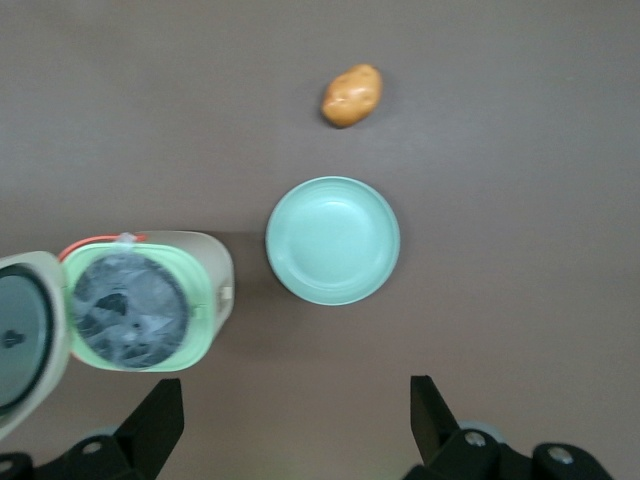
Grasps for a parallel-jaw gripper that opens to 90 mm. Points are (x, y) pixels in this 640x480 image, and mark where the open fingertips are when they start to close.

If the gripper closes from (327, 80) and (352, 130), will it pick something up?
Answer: Yes

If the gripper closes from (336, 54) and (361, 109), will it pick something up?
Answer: No

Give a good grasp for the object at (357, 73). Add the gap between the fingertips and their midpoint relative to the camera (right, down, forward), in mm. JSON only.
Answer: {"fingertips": [[336, 71], [367, 124]], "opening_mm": 87, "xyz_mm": [40, -206, 556]}

